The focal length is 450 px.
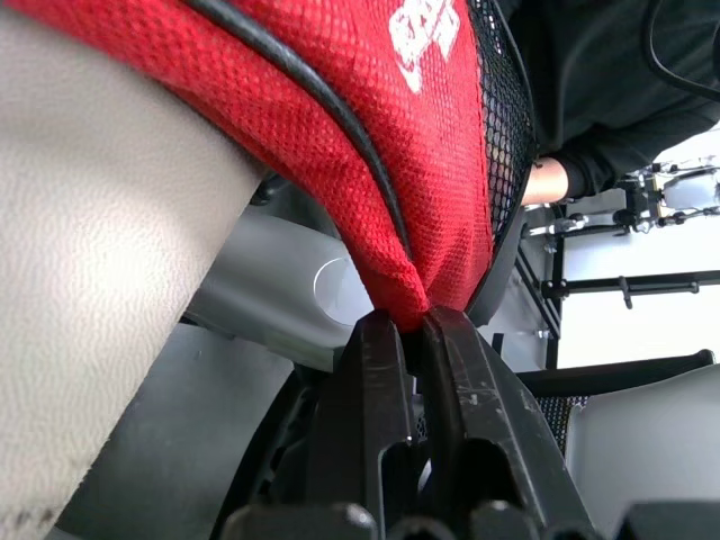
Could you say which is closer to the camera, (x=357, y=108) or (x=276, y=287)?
(x=357, y=108)

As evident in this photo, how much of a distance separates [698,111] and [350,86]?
2.928 feet

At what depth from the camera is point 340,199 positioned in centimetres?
7.4

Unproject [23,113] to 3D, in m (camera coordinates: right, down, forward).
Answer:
(-0.048, -0.023, 0.063)

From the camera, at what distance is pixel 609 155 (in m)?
0.778

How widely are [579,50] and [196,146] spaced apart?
2.614ft

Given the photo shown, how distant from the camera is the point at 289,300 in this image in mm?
293

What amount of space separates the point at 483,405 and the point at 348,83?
0.170ft

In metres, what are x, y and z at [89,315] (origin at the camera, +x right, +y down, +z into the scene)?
(-0.042, 0.007, 0.068)

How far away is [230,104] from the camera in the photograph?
0.209 ft

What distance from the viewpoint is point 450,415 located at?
6.4cm

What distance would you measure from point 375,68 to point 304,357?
250 millimetres

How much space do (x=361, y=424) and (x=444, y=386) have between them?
0.047 ft

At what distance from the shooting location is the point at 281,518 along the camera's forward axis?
0.158 ft

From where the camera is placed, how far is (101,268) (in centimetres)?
6.9

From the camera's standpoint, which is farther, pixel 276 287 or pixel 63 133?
pixel 276 287

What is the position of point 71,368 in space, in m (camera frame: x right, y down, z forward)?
(-0.043, 0.015, 0.066)

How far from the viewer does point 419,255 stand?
0.283ft

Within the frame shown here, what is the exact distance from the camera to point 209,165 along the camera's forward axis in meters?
0.076

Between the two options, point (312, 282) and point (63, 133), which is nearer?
point (63, 133)

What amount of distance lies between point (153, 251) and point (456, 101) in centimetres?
7.3
